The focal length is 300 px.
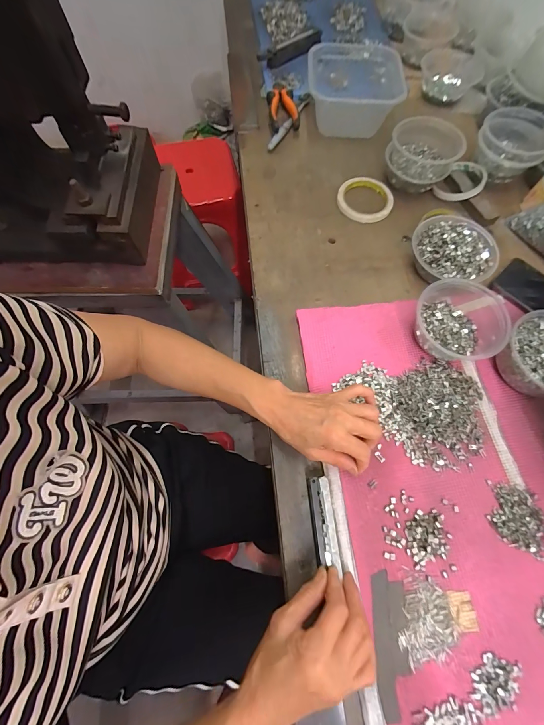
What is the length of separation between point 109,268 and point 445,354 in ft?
1.795

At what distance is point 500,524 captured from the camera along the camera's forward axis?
351mm

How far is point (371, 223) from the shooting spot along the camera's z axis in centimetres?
52.4

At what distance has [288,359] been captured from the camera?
44.0 centimetres

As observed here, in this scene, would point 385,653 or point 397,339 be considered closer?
point 385,653

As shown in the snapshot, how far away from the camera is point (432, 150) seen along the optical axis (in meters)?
0.534

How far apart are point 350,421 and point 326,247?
0.312 meters

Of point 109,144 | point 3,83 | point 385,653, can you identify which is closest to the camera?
point 385,653

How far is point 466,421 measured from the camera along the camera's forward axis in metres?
0.394

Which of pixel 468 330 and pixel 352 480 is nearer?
pixel 352 480

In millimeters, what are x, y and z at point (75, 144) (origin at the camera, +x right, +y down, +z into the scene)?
(-283, -315, 438)

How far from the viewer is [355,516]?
35.8 cm

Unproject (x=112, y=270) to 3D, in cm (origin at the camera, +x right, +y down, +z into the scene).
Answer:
(-27.5, -15.8, 52.3)

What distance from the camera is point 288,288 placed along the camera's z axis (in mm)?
481

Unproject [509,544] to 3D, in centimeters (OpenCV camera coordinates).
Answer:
(27.2, 20.8, 34.6)

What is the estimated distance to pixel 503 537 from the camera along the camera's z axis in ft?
1.144

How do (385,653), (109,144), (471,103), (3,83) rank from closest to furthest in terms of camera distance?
(385,653), (3,83), (109,144), (471,103)

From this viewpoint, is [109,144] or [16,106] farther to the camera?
[109,144]

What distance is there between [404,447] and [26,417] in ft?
1.274

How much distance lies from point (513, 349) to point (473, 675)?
0.354m

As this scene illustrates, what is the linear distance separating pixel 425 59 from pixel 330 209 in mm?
423

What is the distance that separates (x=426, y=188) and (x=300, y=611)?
63.9cm

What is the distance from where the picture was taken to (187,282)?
110.7cm
